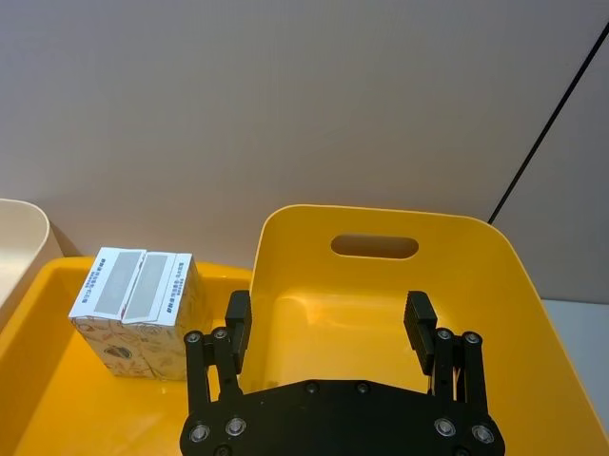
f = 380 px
Seen from the camera, the bin located at [382, 218] lies at a depth of 32cm.
Out of the spot at pixel [320, 79] and the spot at pixel [401, 325], the one further from the camera is the spot at pixel [401, 325].
The distance between the lens and the spot at pixel [45, 80] is 26cm.
The distance separating the spot at pixel [189, 228] and the bin located at [382, 218] is roughly 18cm.
